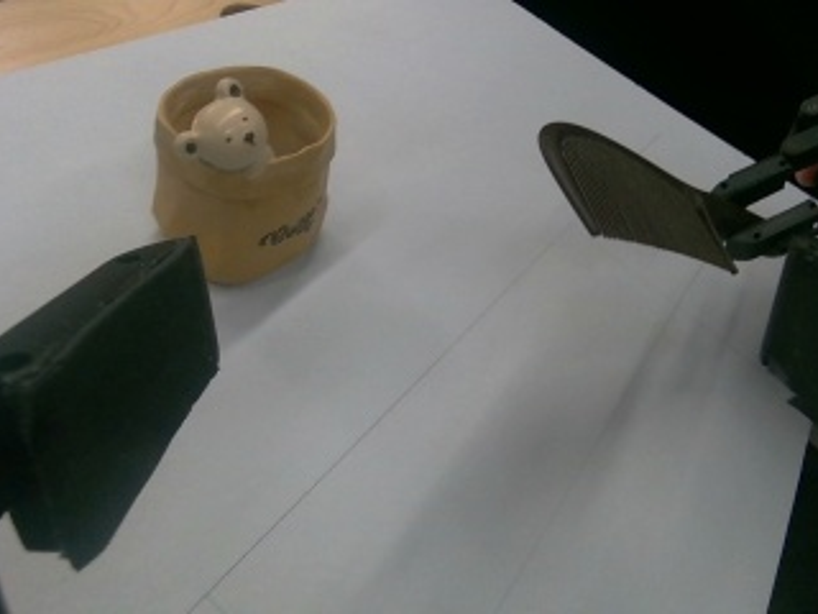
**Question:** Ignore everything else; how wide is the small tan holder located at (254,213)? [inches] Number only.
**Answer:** 3.0

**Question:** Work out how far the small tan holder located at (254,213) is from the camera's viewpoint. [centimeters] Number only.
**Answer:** 24.8

